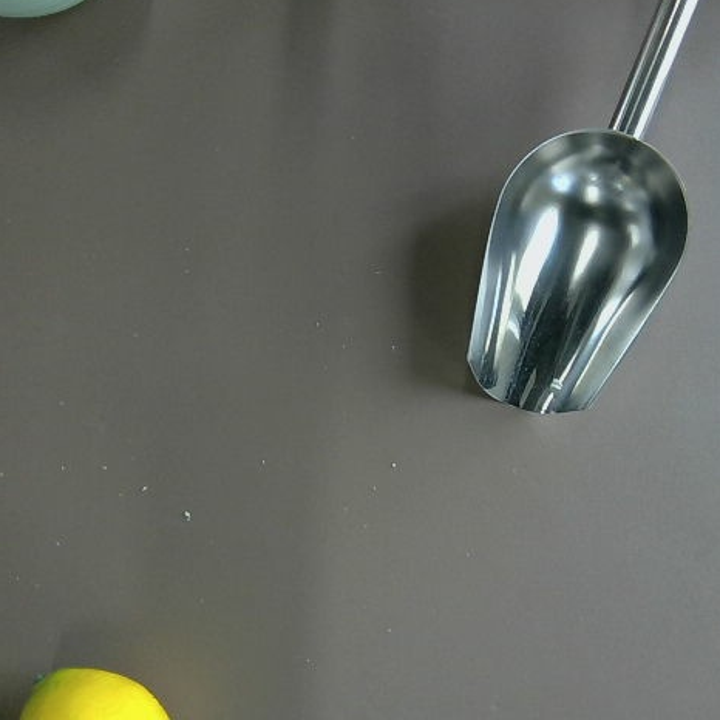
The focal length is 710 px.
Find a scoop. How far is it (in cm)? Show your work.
Pixel: (589, 224)
Endpoints: (513, 173), (686, 209)
Span in the image = √((686 − 513)² + (209 − 173)²) = 177 px
Actual span ≈ 8.9 cm
Depth = focal length × actual span / span in the image = 710 × 8.9 / 177 = 35.7 cm
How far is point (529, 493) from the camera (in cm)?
39.1
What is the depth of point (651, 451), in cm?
39.5
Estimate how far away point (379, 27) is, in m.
0.409
